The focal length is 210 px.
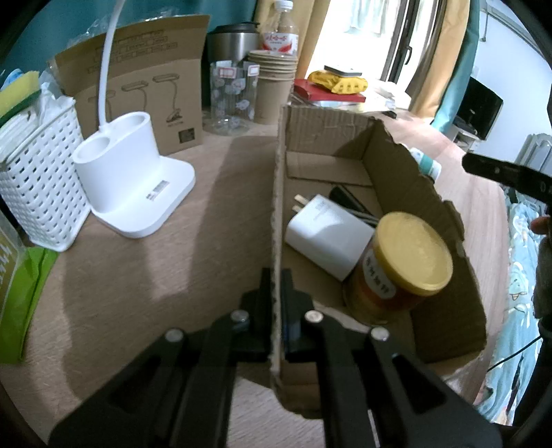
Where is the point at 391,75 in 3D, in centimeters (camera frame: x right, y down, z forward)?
(63.1, -79.4, 80.0)

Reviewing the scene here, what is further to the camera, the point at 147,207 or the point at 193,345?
the point at 147,207

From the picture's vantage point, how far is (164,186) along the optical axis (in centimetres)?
18.4

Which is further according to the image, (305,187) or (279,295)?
(305,187)

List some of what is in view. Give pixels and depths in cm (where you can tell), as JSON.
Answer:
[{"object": "white charger", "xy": [328, 234], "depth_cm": 14.7}, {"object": "white basket", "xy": [37, 186]}, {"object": "yellow-lidded jar", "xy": [404, 261], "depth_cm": 9.3}, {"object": "open cardboard box", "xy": [276, 193]}, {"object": "brown lamp carton", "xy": [145, 92], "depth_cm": 16.3}, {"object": "black cylinder", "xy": [348, 204], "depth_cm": 18.6}]

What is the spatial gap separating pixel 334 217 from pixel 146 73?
23.3 cm

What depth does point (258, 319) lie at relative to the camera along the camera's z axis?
80mm

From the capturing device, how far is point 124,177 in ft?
0.50

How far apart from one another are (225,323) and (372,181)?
0.737ft

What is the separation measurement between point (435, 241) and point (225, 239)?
0.508 ft

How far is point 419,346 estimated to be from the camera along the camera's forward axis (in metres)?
0.12

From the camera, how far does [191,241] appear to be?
0.16 metres

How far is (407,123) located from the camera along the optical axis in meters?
0.44

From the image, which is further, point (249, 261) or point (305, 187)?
point (305, 187)

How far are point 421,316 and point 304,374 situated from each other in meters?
0.10

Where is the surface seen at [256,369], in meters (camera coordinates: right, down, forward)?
(-0.011, 0.093, 0.110)

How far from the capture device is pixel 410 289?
86mm

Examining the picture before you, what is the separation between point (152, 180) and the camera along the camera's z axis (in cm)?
18.7
